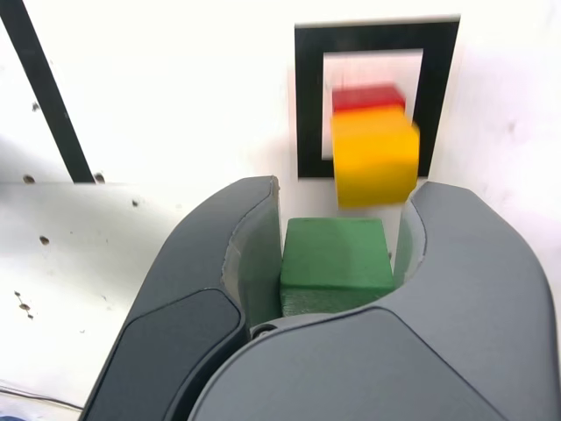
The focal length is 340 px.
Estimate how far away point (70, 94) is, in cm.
24.6
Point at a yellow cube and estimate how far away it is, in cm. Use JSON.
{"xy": [375, 162], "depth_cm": 16.3}
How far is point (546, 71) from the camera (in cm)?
21.0
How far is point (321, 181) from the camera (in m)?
0.265
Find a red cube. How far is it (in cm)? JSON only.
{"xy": [366, 96], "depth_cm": 20.1}
